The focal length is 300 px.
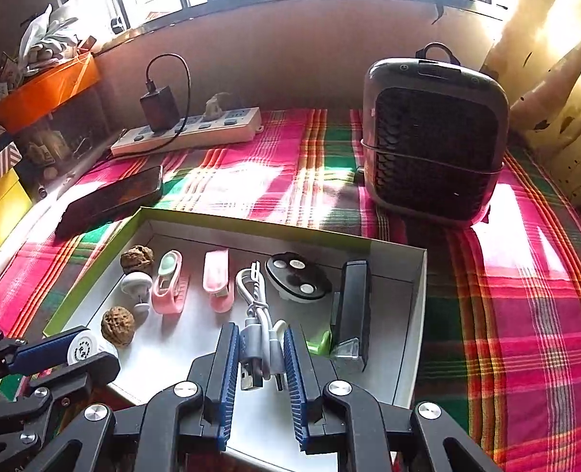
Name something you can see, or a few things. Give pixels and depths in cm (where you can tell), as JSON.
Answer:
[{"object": "woven plaid cloth", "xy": [525, 320]}, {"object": "shallow cardboard tray", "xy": [416, 320], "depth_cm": 15.3}, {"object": "coiled white cable", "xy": [262, 316]}]

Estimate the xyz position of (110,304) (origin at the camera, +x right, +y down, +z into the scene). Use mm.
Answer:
(-151, 56, 212)

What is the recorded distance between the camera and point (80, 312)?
0.617 feet

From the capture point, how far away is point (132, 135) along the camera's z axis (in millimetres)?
444

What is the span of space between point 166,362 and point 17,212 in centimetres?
46.6

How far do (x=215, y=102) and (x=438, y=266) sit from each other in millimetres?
381

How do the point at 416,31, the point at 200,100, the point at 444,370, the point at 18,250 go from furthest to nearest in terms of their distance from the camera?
the point at 200,100 → the point at 416,31 → the point at 18,250 → the point at 444,370

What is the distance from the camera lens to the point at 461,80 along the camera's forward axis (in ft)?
0.526

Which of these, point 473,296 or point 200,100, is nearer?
point 473,296

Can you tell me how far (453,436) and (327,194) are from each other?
25.0 centimetres

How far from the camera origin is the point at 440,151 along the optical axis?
0.631 feet

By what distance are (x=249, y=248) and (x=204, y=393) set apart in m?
0.165

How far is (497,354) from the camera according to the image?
0.153 meters

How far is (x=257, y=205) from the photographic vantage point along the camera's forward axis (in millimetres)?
284

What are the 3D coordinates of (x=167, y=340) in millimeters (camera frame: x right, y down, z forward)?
(-86, 73, 187)

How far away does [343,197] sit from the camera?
0.922ft

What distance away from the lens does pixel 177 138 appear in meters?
0.405

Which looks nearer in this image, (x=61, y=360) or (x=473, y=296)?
(x=61, y=360)
